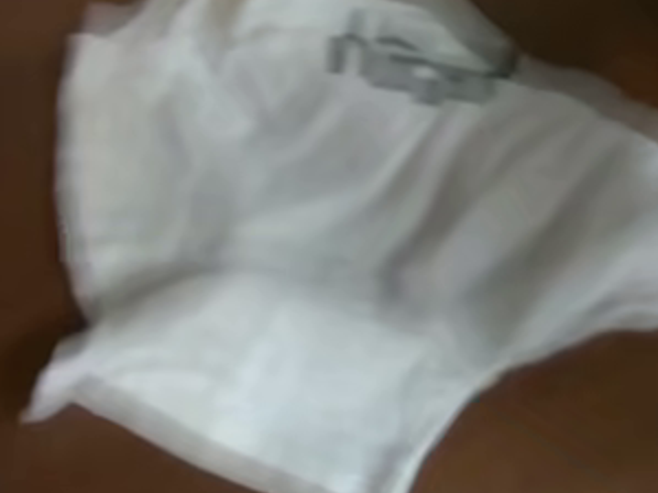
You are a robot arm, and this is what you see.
Operator: When you look at this picture and think about how far things are from the camera, which would you say is nearer, the spot at (654, 135) or the spot at (117, 181)?
1) the spot at (654, 135) 2) the spot at (117, 181)
Robot: 2) the spot at (117, 181)
Operator: When you look at this picture and think about how far things are from the camera, which would you say is nearer, the spot at (643, 25) or the spot at (540, 463)?
1) the spot at (643, 25) 2) the spot at (540, 463)
Robot: 2) the spot at (540, 463)
Operator: When you look at this picture and think about how far things are from the camera, which would you say is nearer, the spot at (577, 152) or the spot at (390, 480)?
1) the spot at (390, 480) 2) the spot at (577, 152)
Robot: 1) the spot at (390, 480)
Operator: What is the depth value of the spot at (179, 177)?
1) 17.9 centimeters 2) 37.8 centimeters 3) 8.4 centimeters 4) 80.0 centimeters
Robot: 2) 37.8 centimeters
